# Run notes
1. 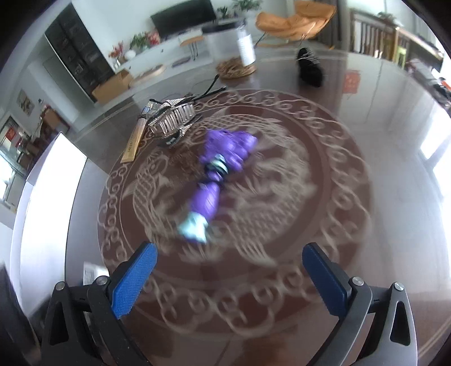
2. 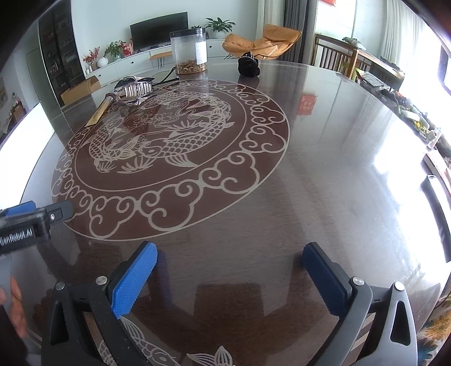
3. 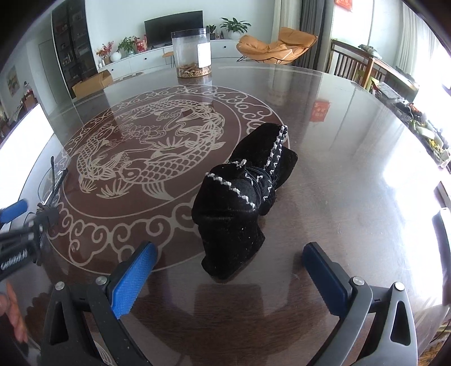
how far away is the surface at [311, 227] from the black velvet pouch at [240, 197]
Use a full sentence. Between the black velvet pouch at [240, 197] and the surface at [311, 227], the distance is 8 centimetres.
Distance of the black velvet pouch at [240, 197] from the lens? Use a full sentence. The black velvet pouch at [240, 197] lies at roughly 8 centimetres from the camera.
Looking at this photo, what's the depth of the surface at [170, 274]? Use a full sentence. The distance between the camera and the surface at [170, 274] comes out to 11 centimetres.
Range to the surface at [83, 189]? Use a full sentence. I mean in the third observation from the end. The surface at [83, 189] lies at roughly 26 centimetres from the camera.
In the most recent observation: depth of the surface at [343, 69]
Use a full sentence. From where the picture was taken, the surface at [343, 69] is about 141 centimetres away.
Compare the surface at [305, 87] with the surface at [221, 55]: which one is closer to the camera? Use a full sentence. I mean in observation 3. The surface at [305, 87] and the surface at [221, 55] differ in depth, and the closer of them is the surface at [305, 87].
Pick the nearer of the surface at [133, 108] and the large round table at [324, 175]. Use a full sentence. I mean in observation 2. Looking at the surface at [133, 108] and the large round table at [324, 175], the camera sits closer to the large round table at [324, 175].
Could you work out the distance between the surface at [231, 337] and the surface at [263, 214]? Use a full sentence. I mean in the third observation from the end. The actual distance between the surface at [231, 337] and the surface at [263, 214] is close to 12 centimetres.
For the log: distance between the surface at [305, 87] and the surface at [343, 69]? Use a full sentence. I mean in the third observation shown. Going straight from the surface at [305, 87] to the surface at [343, 69] covers 217 centimetres.
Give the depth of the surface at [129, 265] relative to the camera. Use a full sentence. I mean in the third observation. The surface at [129, 265] has a depth from the camera of 8 centimetres.
